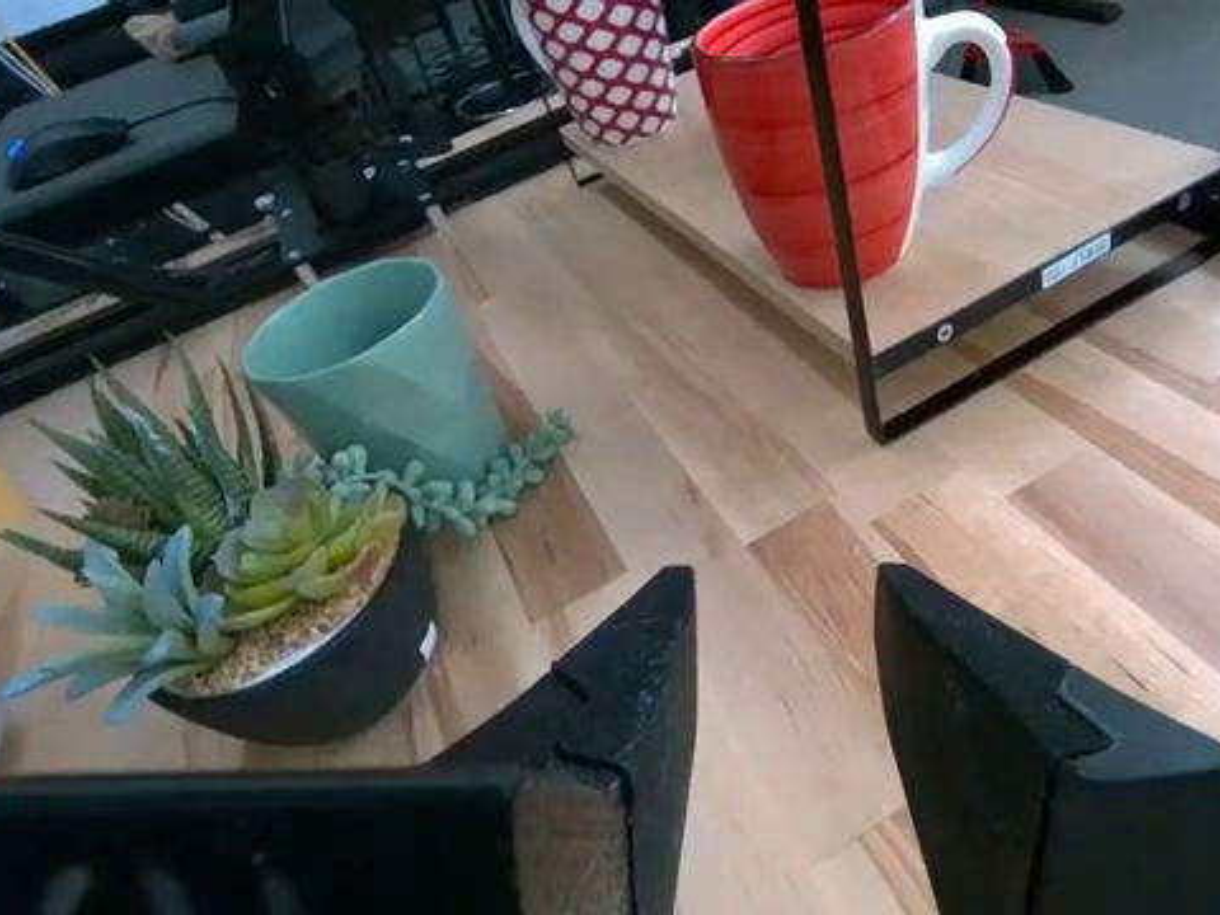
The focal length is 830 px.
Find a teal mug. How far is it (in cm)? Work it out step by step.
Pixel: (413, 390)
Edges: (291, 419), (474, 350)
Apparent size = √((474 - 291)² + (419 - 350)²) = 196 px
True size ≈ 7.8 cm
Depth = focal length · true size / apparent size = 830 · 7.8 / 196 = 33.0 cm
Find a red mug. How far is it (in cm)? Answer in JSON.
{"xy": [888, 41], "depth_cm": 28.5}
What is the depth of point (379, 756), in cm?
29.5
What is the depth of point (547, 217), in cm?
61.2
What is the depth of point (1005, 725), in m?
0.068
